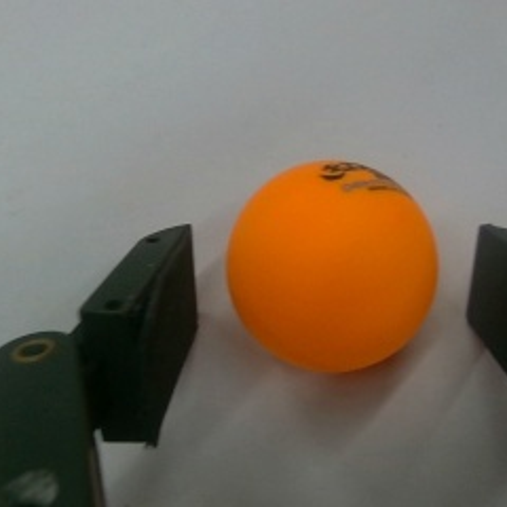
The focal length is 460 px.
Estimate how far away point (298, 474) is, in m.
0.090
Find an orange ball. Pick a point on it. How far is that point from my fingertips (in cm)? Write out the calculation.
Where the fingertips would meet: pixel (329, 279), depth ≈ 11.2 cm
Orange ball: pixel (332, 248), depth ≈ 7.5 cm
Ahead = object depth - fingertip depth = 7.5 - 11.2 = -3.7 cm
Right of the fingertips ≈ -0.3 cm
Down from the fingertips ≈ -0.7 cm
Distance = sqrt(ahead^2 + right^2 + down^2) = sqrt((-3.7)^2 + (-0.3)^2 + (-0.7)^2) = 3.8 cm
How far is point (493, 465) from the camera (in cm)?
9.0
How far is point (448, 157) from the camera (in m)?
0.128
